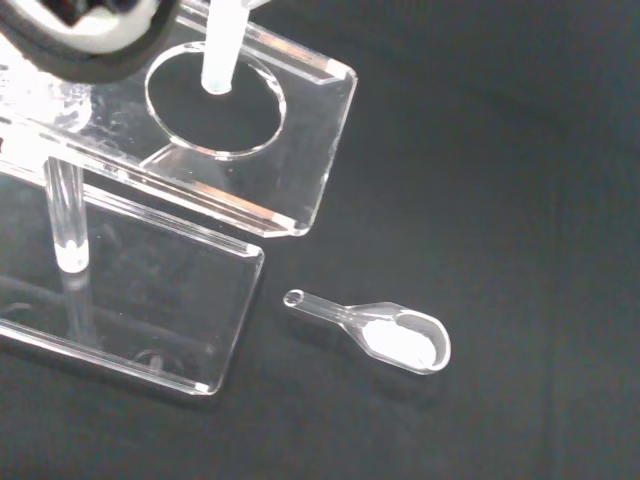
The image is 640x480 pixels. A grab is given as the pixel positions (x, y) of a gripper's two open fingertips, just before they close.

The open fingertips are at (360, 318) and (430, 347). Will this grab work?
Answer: No

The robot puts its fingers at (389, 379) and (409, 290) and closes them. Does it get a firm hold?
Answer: Yes

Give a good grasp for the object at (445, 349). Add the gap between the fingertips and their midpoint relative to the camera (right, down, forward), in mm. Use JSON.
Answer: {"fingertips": [[389, 369], [401, 299]], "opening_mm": 47, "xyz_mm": [45, 57, 376]}

